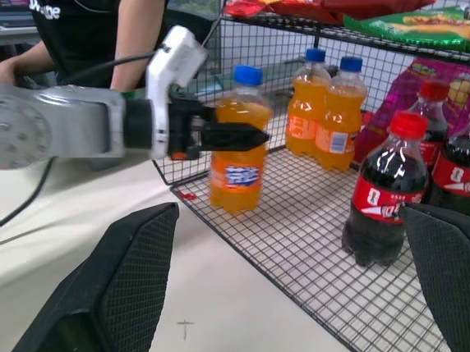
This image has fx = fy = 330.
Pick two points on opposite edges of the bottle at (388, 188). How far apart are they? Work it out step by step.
Actual size ≈ 15.2 cm
Opposite edges: (358, 263), (418, 115)
Size in the image = √((418 - 358)² + (263 - 115)²) = 160 px
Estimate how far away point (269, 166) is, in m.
0.489
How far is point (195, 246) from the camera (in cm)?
34.1
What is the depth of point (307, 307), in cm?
28.8
